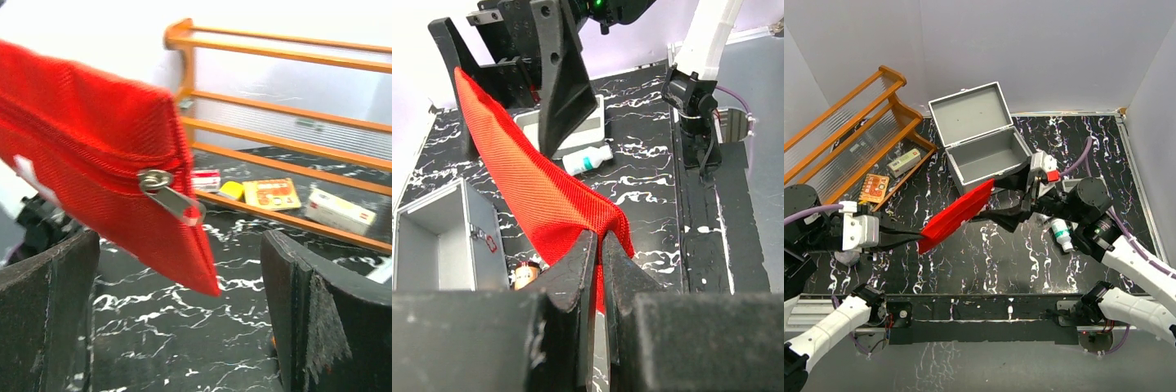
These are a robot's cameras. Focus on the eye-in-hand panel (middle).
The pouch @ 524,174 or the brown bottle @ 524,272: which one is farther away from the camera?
brown bottle

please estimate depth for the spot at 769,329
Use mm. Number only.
31

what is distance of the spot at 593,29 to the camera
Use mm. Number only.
786

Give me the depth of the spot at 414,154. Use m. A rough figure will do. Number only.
0.94

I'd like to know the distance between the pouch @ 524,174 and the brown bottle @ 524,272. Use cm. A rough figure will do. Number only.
43

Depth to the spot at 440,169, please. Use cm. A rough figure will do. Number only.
87

